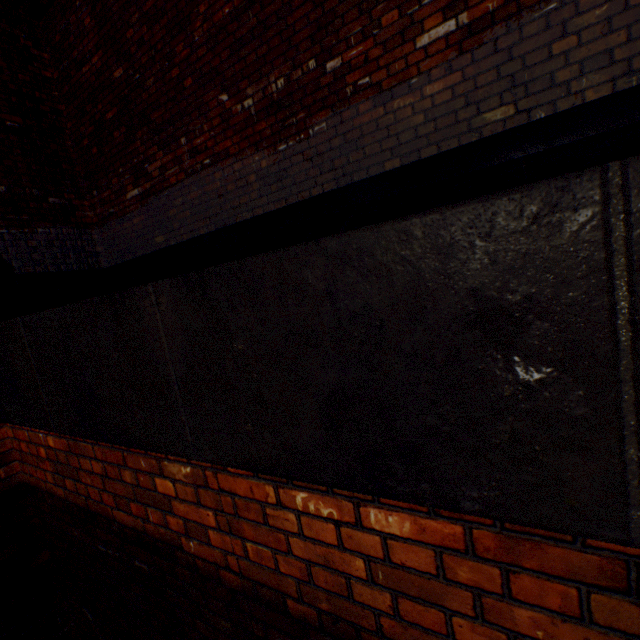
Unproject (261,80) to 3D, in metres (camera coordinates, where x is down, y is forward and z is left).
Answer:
(-2.46, 3.29, 0.60)

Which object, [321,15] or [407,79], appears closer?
[407,79]

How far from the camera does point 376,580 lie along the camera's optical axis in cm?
100

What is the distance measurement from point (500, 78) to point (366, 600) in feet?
10.6

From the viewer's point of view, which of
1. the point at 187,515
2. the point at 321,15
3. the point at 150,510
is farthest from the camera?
the point at 321,15

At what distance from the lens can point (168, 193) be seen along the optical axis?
169 inches

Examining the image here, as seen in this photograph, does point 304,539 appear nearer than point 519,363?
No

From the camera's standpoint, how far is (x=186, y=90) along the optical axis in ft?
12.4

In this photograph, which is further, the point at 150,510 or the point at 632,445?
the point at 150,510

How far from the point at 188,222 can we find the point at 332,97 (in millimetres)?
2368

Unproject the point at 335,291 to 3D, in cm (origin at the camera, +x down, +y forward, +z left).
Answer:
(-7, 79, -4)

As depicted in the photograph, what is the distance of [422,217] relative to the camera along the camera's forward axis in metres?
0.66

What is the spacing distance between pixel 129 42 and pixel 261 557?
5.72 metres

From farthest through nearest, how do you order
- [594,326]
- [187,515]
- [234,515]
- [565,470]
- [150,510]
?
1. [150,510]
2. [187,515]
3. [234,515]
4. [565,470]
5. [594,326]

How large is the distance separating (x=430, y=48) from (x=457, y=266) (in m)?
2.84

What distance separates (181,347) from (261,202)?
286 cm

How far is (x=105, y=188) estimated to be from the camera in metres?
4.95

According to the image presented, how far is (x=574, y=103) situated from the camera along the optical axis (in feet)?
7.20

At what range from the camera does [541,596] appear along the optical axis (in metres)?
0.77

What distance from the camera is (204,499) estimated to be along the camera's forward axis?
138cm

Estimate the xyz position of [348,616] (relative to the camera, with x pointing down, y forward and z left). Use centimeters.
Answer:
(102, 110, -10)

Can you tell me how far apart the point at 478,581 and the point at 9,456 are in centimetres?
334

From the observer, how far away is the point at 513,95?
2342 millimetres
